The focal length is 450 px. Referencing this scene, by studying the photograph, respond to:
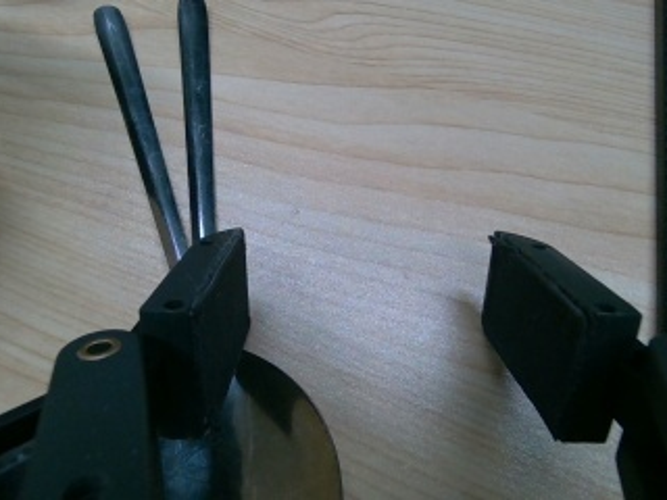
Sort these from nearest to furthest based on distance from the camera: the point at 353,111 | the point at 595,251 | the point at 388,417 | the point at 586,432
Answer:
the point at 586,432 < the point at 388,417 < the point at 595,251 < the point at 353,111

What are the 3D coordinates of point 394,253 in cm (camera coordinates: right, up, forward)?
(1.6, -0.1, 11.6)

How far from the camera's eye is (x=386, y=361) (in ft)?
0.336

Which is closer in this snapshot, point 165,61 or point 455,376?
point 455,376

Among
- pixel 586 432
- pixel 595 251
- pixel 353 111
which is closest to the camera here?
pixel 586 432

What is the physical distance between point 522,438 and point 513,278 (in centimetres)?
3.7

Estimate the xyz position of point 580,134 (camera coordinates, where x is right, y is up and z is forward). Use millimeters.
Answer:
(75, 35, 138)

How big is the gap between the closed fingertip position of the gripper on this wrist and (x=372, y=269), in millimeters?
3

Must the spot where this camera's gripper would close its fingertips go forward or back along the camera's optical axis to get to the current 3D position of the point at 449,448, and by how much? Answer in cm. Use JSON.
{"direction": "back", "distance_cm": 1.9}

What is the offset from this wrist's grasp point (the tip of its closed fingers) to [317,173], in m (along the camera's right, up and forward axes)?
(-0.013, 0.028, 0.016)

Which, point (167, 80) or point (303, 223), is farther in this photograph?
point (167, 80)

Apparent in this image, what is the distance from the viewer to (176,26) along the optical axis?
0.159 meters

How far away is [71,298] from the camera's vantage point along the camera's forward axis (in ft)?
0.356

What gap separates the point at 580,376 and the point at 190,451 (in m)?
0.065

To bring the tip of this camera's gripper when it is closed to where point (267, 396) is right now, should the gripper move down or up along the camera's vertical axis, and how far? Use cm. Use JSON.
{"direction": "down", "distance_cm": 2.3}

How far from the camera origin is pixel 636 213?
123mm

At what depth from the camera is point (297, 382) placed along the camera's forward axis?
100mm

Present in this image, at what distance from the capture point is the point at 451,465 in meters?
0.092

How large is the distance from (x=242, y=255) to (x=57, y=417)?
46 mm

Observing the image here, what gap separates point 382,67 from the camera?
0.495ft

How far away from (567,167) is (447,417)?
0.081 metres

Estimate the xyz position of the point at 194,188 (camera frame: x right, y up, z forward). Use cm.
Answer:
(-3.8, 1.7, 12.4)

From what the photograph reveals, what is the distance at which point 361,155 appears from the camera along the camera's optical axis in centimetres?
13.2

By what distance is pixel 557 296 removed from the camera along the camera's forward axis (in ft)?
0.227

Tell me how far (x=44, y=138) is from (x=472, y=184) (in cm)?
12.6

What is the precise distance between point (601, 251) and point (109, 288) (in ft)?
0.410

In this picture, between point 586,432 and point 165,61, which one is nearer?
point 586,432
